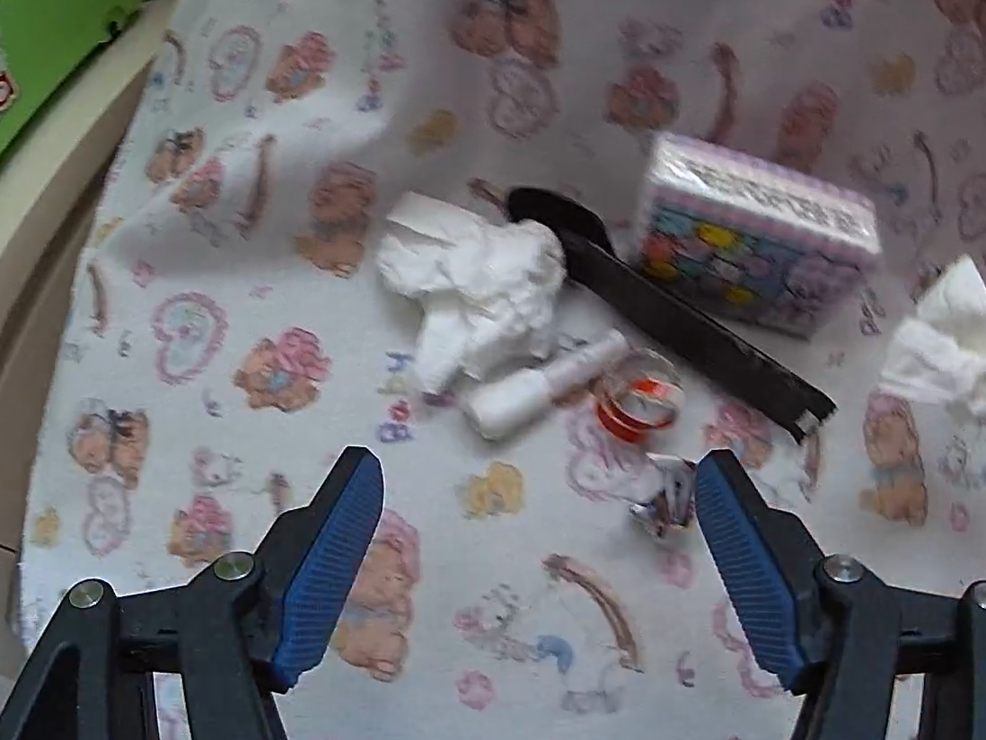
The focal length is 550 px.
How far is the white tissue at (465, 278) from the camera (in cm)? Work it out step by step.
Real span ≈ 5.0 cm
Endpoints: (410, 297), (559, 247)
Span in the image = √((559 − 410)² + (297 − 247)²) = 157 px
Distance = focal length × real span / span in the image = 550 × 5.0 / 157 = 17.5 cm
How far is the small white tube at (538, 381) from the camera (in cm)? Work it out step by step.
Real span ≈ 5.3 cm
Endpoints: (472, 424), (619, 331)
Span in the image = √((619 − 472)² + (424 − 331)²) = 174 px
Distance = focal length × real span / span in the image = 550 × 5.3 / 174 = 16.8 cm
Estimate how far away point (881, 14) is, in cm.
13.1
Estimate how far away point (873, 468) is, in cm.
15.2
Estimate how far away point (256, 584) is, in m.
0.066
